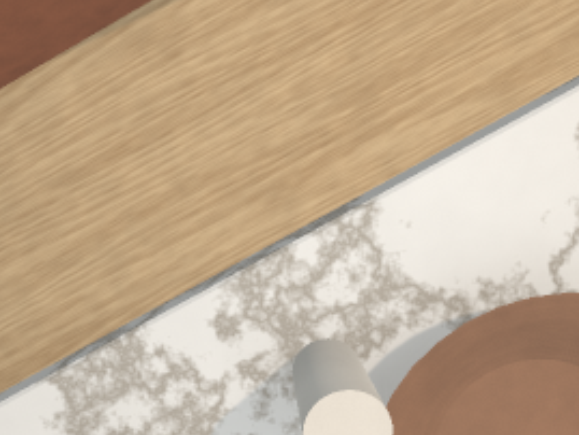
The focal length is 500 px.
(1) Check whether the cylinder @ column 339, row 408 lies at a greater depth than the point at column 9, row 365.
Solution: No
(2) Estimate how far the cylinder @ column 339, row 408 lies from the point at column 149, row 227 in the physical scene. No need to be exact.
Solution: Measured in 3D, the distance from the point at column 149, row 227 to the cylinder @ column 339, row 408 is 75cm.
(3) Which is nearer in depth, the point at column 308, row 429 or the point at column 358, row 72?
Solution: When the point at column 308, row 429 and the point at column 358, row 72 are compared by distance to the camera, the closer is the point at column 308, row 429.
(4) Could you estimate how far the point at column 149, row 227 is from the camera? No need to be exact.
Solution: The point at column 149, row 227 is at a depth of 88cm.
